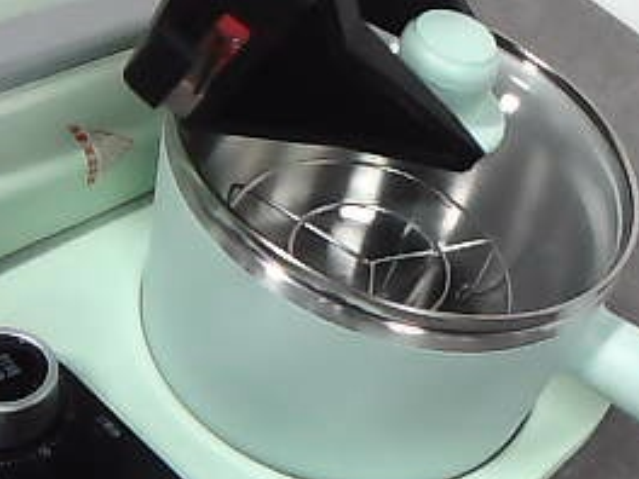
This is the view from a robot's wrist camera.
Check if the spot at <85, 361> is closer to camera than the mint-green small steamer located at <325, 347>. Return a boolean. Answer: false
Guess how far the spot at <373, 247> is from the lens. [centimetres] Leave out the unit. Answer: 40.2
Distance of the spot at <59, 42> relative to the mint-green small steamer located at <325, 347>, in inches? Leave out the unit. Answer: 5.6
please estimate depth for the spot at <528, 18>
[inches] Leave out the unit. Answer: 28.3
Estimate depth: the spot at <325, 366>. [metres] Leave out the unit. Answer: 0.321
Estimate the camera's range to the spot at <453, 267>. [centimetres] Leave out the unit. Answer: 40.8
